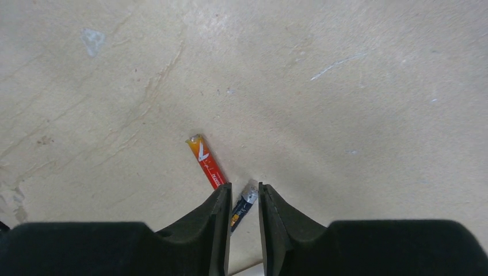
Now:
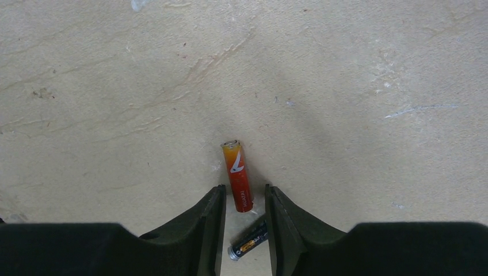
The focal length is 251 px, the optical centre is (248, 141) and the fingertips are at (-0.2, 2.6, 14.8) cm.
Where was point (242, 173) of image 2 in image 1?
[209, 160]
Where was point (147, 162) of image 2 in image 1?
[136, 172]
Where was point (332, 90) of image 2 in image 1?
[260, 71]
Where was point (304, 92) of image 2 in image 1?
[238, 79]
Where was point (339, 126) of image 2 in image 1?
[276, 99]
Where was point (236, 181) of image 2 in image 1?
[206, 167]
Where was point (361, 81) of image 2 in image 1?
[280, 56]
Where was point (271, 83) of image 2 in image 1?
[211, 80]
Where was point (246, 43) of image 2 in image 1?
[180, 55]
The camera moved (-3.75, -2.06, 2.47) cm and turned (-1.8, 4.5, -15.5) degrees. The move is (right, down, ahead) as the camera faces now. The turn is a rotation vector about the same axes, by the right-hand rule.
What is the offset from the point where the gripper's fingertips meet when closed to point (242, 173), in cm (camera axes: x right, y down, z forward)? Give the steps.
In image 1: (209, 160)
Lens distortion: small
Corrected for the turn = (209, 160) rotated by (1.8, -4.5, 15.5) degrees = (186, 138)
Shift in x = 186 − 242 = -56 px
Pixels from centre = 186 − 248 = -62 px
Depth = (focal length × move right − pixels from centre × move ahead) / shift = (251 × (-3.75) − (-62) × 2.47) / (-56) = (-941.25 − (-153.14)) / (-56) = -788.11 / (-56) = 14.1 cm
Right of the camera = (x − centre x) × depth / focal length = (242 − 248) × 14.1 / 251 = -0.3 cm
Down from the camera = (y − centre y) × depth / focal length = (173 − 141) × 14.1 / 251 = 1.8 cm
Offset = (right, down, depth) − fingertips = (-0.3, 1.8, 14.1) − (-0.2, 2.6, 14.8) = (-0.1, -0.8, -0.7) cm
Is that point where the fingertips would close? maybe
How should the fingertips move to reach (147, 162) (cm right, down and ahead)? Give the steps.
In image 1: (136, 172)
Lens distortion: small
Corrected for the turn = (136, 172) rotated by (1.8, -4.5, 15.5) degrees = (108, 130)
Shift in x = 108 − 147 = -39 px
Pixels from centre = 108 − 248 = -140 px
Depth = (focal length × move right − pixels from centre × move ahead) / shift = (251 × (-3.75) − (-140) × 2.47) / (-39) = (-941.25 − (-345.8)) / (-39) = -595.45 / (-39) = 15.3 cm
Right of the camera = (x − centre x) × depth / focal length = (147 − 248) × 15.3 / 251 = -6.2 cm
Down from the camera = (y − centre y) × depth / focal length = (162 − 141) × 15.3 / 251 = 1.3 cm
Offset = (right, down, depth) − fingertips = (-6.2, 1.3, 15.3) − (-0.2, 2.6, 14.8) = (-6.0, -1.3, 0.5) cm
Is that point where the fingertips would close? no
